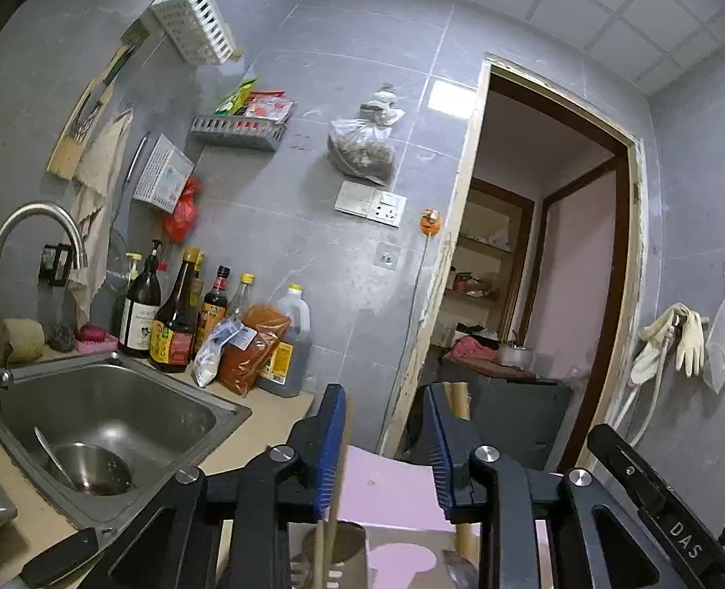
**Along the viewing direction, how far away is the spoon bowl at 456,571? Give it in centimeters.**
10.0 centimeters.

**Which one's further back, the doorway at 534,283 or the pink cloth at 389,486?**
The doorway is the farther one.

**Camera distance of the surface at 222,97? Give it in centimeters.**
Roughly 77.4 centimeters.

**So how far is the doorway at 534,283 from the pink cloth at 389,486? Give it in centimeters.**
Roughly 187.4 centimeters in a straight line.

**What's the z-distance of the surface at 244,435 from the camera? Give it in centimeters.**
43.9 centimeters or so.

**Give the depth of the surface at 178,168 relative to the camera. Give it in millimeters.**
The depth is 633 millimeters.

